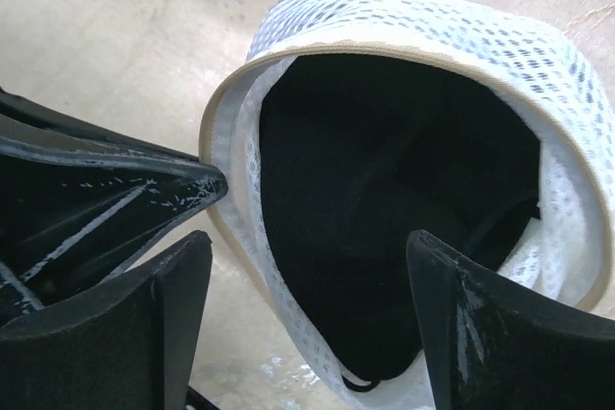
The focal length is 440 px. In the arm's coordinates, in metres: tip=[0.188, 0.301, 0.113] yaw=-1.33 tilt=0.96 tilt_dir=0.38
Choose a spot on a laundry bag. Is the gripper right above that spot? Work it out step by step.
Laundry bag: at (409, 115)
Where the gripper would land: (319, 236)
Gap right in the image ≈ 0.035 m
Gap up in the image ≈ 0.047 m
Image right, in the arm's axes = (cos(yaw), sin(yaw)) = (cos(-1.33), sin(-1.33)) = (0.238, -0.971)
Image up, in the arm's axes = (-sin(yaw), cos(yaw)) = (0.971, 0.238)
Move = gap right × image right + gap up × image up = 0.035 × (0.238, -0.971) + 0.047 × (0.971, 0.238) = (0.054, -0.023) m
Target = tip + move = (0.188, 0.301) + (0.054, -0.023) = (0.242, 0.278) m
Distance to move = √(0.054² + (-0.023)²) = 0.059 m
Lined up (within 0.02 m)? 0.059 ≥ 0.02, so no
